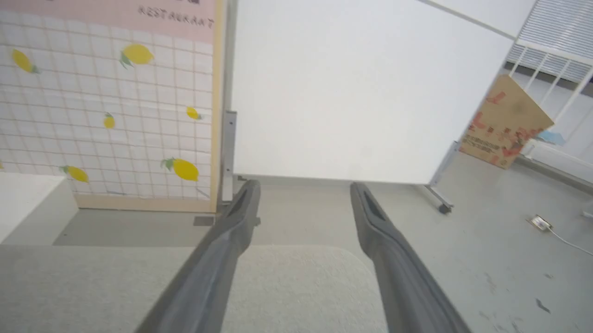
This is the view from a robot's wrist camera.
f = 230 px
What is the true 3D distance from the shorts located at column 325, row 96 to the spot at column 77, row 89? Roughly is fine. not found
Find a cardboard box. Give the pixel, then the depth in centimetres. column 505, row 122, 190 cm
